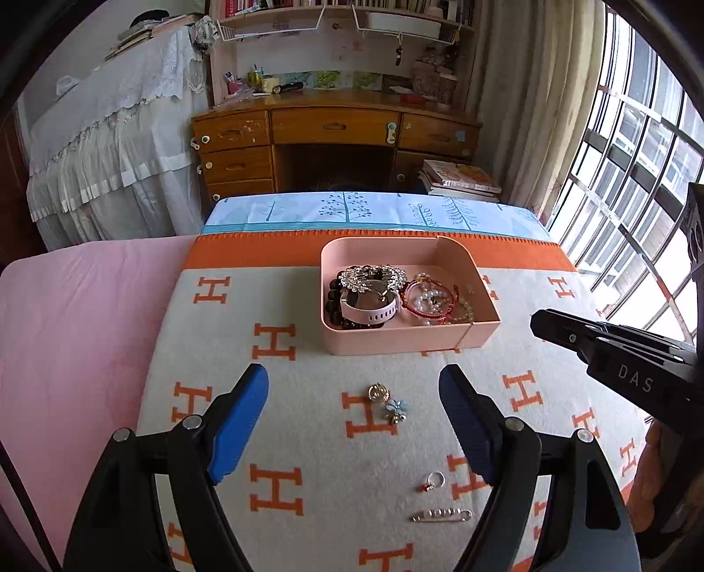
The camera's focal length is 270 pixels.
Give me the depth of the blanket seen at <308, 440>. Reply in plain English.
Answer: From the lens, the blanket seen at <308, 440> is about 21 centimetres away.
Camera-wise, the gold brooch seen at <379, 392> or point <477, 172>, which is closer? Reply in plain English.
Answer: Of the gold brooch seen at <379, 392> and point <477, 172>, the one in front from the camera's view is the gold brooch seen at <379, 392>.
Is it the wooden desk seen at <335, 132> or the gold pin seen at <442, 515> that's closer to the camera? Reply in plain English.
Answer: Looking at the wooden desk seen at <335, 132> and the gold pin seen at <442, 515>, what sits nearer the lens is the gold pin.
